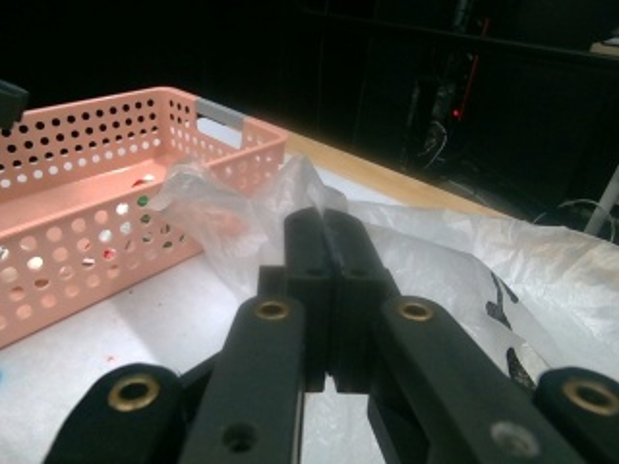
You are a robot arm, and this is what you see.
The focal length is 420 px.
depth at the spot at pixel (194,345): 0.27 metres
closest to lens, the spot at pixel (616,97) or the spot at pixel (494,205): the spot at pixel (616,97)
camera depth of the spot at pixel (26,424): 0.22 metres
